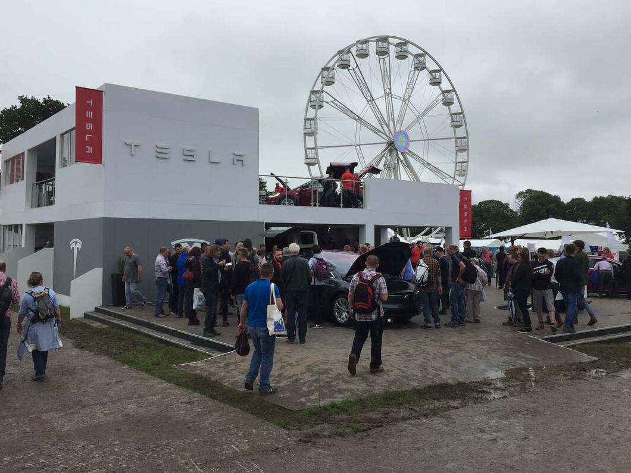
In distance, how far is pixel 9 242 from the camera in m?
22.8

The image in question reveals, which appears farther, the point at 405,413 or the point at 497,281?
the point at 497,281

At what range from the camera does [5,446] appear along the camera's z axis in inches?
179

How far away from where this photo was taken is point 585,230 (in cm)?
1798

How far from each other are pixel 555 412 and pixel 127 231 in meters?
11.3

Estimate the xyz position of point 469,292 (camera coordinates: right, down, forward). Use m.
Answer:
(3.31, 1.20, 11.00)

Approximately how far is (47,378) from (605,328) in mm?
10158

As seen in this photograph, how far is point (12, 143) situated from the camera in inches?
866

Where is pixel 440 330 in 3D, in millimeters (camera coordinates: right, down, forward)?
(2443, 1835, 9970)

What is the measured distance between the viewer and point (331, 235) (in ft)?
64.4

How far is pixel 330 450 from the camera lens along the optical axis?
4.47 metres

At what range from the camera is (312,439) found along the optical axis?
4.71 metres

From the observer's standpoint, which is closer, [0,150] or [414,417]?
[414,417]

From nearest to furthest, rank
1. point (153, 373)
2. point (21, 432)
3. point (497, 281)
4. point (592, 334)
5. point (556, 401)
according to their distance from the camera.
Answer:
point (21, 432) < point (556, 401) < point (153, 373) < point (592, 334) < point (497, 281)

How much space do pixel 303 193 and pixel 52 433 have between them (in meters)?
13.2

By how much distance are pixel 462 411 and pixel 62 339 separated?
8.03 m

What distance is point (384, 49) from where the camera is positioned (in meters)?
24.8

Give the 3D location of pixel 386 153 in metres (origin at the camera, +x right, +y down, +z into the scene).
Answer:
(3.43, -4.02, 24.66)

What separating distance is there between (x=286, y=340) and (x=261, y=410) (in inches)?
129

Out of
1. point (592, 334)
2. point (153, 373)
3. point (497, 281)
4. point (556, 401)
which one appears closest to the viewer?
point (556, 401)

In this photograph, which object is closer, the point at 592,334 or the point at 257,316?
the point at 257,316

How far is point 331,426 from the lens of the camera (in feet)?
16.7

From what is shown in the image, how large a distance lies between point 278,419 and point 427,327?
18.4 feet
